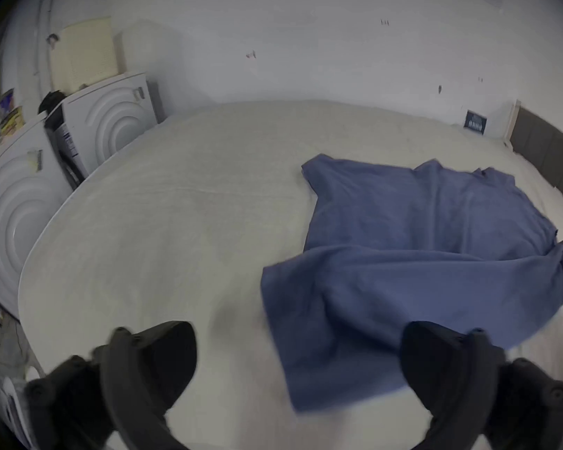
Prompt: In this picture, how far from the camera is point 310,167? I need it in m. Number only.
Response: 0.301

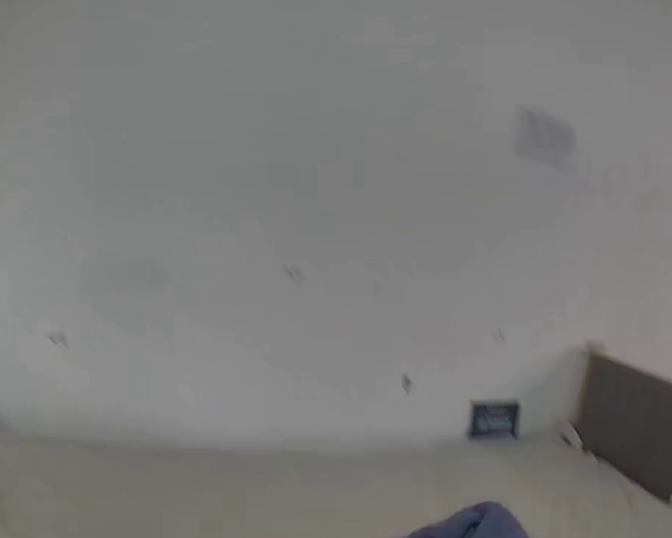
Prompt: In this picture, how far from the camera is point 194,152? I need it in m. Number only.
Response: 1.045

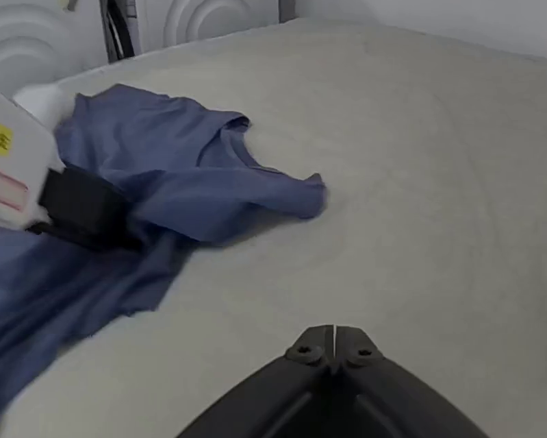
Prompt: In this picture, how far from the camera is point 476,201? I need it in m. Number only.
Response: 0.315

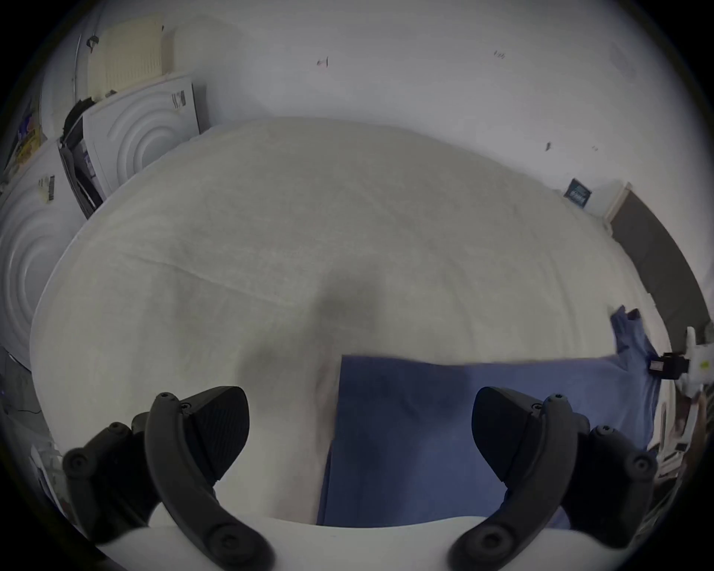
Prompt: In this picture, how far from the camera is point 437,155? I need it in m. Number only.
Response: 0.439

